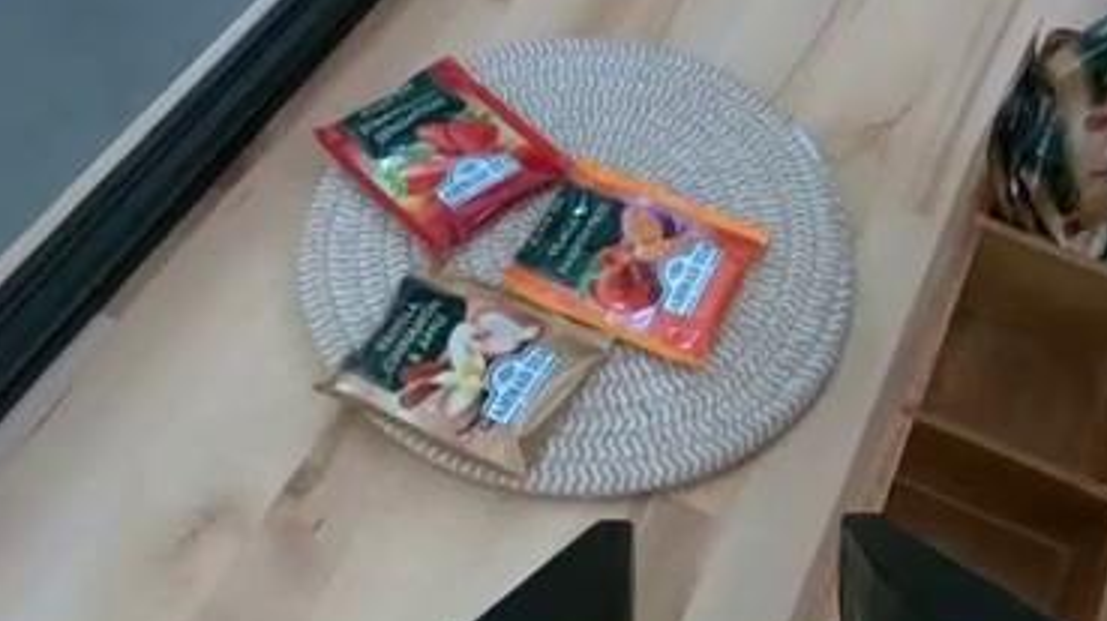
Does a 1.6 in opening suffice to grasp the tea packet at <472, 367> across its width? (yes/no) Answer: No.
